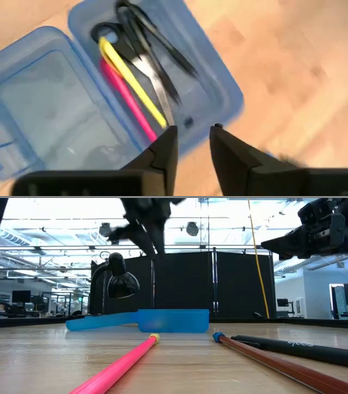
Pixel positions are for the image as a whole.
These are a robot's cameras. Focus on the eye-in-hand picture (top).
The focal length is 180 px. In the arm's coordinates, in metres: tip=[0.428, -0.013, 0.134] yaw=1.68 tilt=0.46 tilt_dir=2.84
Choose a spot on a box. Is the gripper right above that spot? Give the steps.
Box: at (218, 81)
Where the gripper would land: (164, 120)
Gap right in the image: about 0.079 m
Gap up in the image: about 0.056 m
Image right, in the arm's axes = (cos(yaw), sin(yaw)) = (cos(1.68), sin(1.68)) = (-0.109, 0.994)
Image up, in the arm's axes = (-sin(yaw), cos(yaw)) = (-0.994, -0.109)
Move = gap right * image right + gap up * image up = 0.079 * (-0.109, 0.994) + 0.056 * (-0.994, -0.109) = (-0.064, 0.072) m
New position = tip + move = (0.428, -0.013) + (-0.064, 0.072) = (0.364, 0.059) m
Distance to move = sqrt((-0.064)^2 + 0.072^2) = 0.096 m
Lined up (within 0.02 m)? 0.096 >= 0.02, so no
